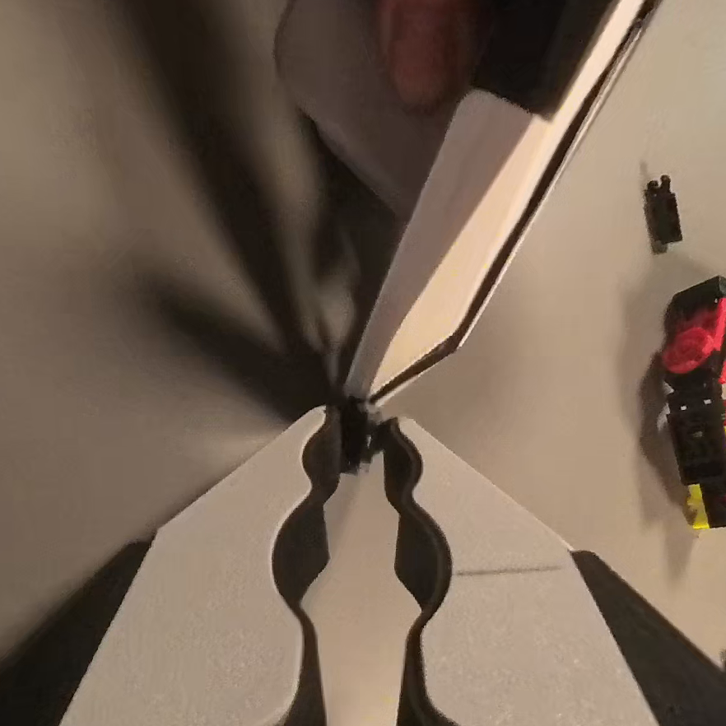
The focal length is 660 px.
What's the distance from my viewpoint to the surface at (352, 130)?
approximately 0.141 metres
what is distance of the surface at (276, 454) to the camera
approximately 0.117 metres
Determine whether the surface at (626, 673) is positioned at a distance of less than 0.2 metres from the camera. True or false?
true
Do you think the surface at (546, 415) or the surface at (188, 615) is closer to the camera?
the surface at (188, 615)
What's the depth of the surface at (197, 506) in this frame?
approximately 0.102 metres
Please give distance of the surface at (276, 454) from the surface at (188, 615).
approximately 0.041 metres
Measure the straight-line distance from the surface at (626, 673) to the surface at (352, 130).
approximately 0.110 metres
